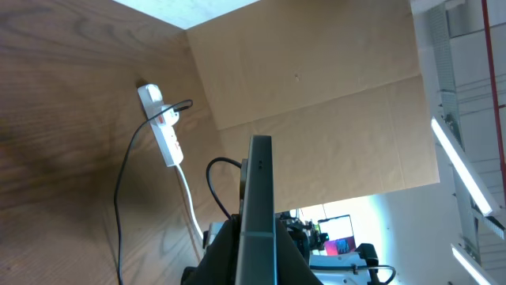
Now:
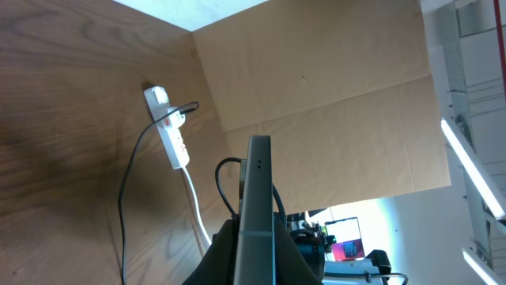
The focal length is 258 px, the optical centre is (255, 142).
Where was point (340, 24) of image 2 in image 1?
[333, 23]
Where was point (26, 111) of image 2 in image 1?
[19, 107]
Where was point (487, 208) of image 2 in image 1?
[475, 205]
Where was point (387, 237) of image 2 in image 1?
[378, 234]
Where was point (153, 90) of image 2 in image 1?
[147, 88]
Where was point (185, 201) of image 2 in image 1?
[179, 198]
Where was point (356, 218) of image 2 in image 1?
[348, 216]
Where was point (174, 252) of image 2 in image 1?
[168, 249]
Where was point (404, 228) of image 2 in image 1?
[395, 225]
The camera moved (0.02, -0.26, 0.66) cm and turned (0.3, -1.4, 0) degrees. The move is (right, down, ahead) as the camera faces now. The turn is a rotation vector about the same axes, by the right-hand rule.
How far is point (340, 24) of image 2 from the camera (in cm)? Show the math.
In image 1: (333, 23)
Lens distortion: small
Without the rotation = (333, 23) rotated by (-0.3, 1.4, 0) degrees = (340, 24)
Disparity in x = 340 - 340 = 0 px, too small to triangulate
Depth by eye ~ 85.5 cm
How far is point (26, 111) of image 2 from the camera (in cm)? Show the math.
In image 1: (19, 107)
Lens distortion: small
Without the rotation = (19, 107) rotated by (-0.3, 1.4, 0) degrees = (30, 109)
Disparity in x = 30 - 26 = 4 px, too small to triangulate
Depth by eye ~ 34.3 cm
